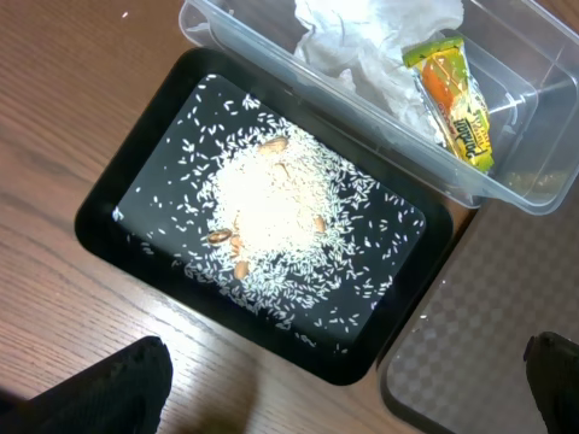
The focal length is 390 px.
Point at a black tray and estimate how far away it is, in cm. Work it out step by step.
Position in the image: (340, 367)
Endpoints: (130, 133), (413, 306)
Apparent size = √((413 − 130)² + (306 − 133)²) = 332 px
Real size ≈ 29.6 cm
Distance = focal length × real size ÷ apparent size = 390 × 29.6 ÷ 332 = 34.8 cm
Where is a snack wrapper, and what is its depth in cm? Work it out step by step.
Position in the image: (448, 86)
Endpoints: (433, 115), (483, 97)
Apparent size = √((483 − 433)² + (115 − 97)²) = 53 px
Real size ≈ 4.8 cm
Distance = focal length × real size ÷ apparent size = 390 × 4.8 ÷ 53 = 35.3 cm
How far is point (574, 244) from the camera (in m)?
0.42
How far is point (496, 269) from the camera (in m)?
0.40
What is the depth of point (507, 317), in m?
0.41
